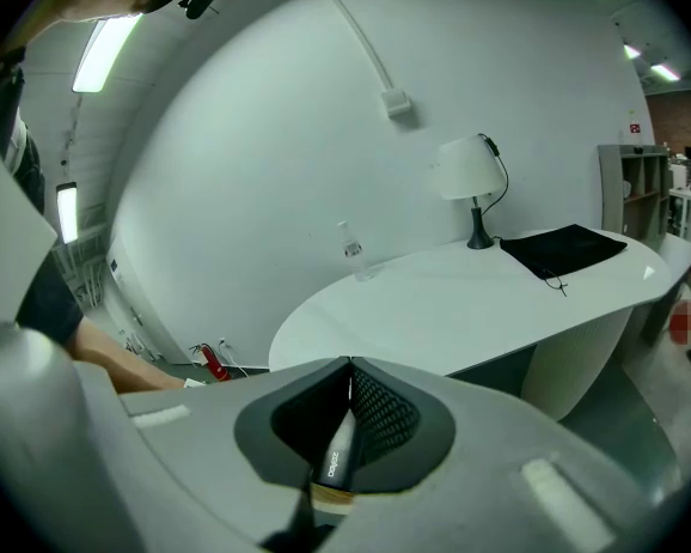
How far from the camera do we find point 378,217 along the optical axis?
66.9cm

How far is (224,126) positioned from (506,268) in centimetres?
123.2

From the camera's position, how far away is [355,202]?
26.10 inches

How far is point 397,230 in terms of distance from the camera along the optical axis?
0.673 meters

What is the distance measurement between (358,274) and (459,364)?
0.451m

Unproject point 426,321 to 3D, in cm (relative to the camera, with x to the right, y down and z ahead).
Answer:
(17.1, 9.7, 36.0)

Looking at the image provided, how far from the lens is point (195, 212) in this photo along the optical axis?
848 millimetres

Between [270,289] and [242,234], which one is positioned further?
[270,289]

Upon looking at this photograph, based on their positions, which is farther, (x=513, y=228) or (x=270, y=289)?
(x=270, y=289)

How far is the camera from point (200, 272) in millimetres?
1045

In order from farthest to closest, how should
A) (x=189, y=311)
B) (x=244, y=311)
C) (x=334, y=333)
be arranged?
(x=189, y=311) > (x=244, y=311) > (x=334, y=333)

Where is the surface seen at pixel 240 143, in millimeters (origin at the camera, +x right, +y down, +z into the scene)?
(-476, -591, 636)

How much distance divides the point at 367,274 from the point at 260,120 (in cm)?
79.0

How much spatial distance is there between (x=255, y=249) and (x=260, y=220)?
0.155 meters

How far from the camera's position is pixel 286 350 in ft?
1.506

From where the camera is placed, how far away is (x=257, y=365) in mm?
1368

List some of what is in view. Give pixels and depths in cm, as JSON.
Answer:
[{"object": "lamp", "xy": [471, 169], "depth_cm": 37.9}, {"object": "bottle", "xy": [350, 248], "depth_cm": 60.1}]

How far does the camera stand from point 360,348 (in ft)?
1.208
